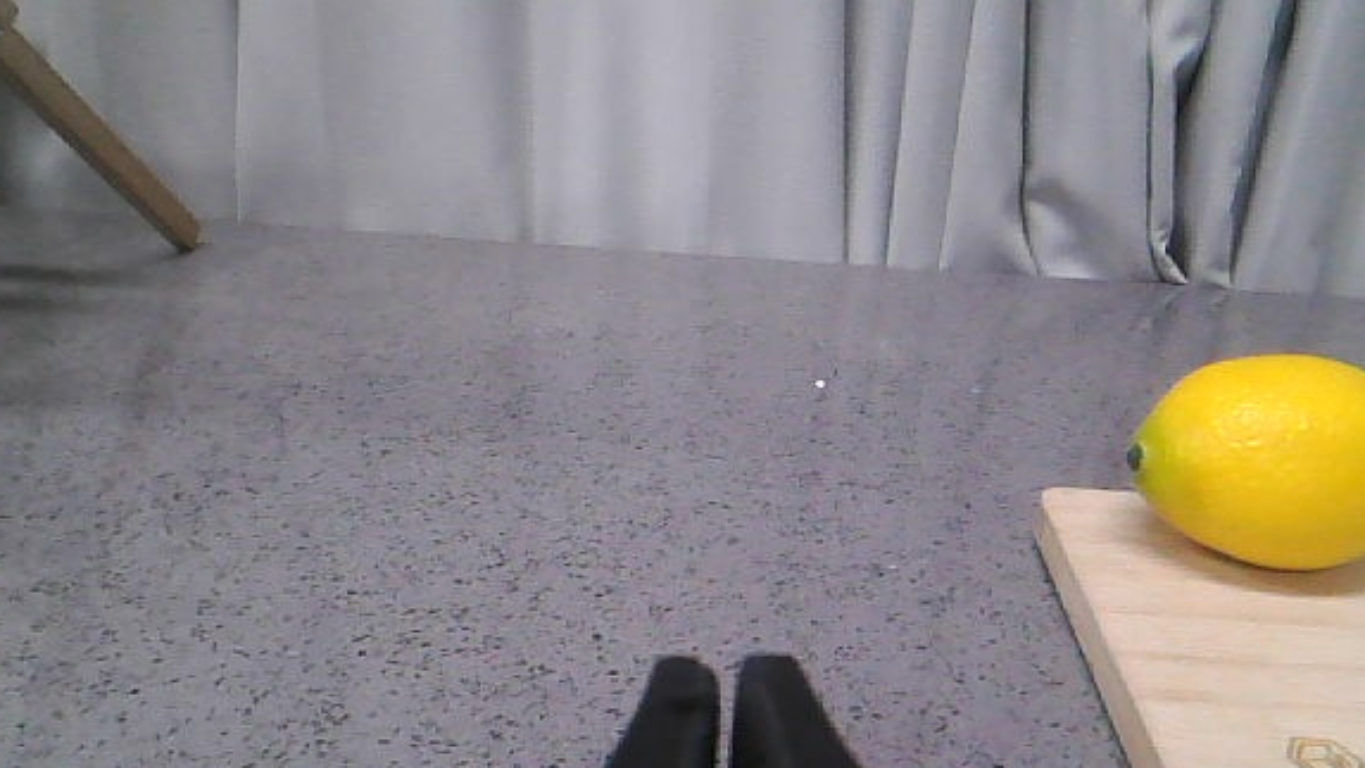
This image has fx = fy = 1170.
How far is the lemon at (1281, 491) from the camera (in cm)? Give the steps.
Real size ~ 6.4 cm
Opposite edges: (1281, 355), (1281, 567)
Size in the image = 567 - 355 = 212 px
Distance from the camera = focal length * real size / size in the image = 1170 * 6.4 / 212 = 35.3 cm
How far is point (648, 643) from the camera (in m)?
0.346
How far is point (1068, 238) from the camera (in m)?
0.719
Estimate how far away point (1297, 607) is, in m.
0.348
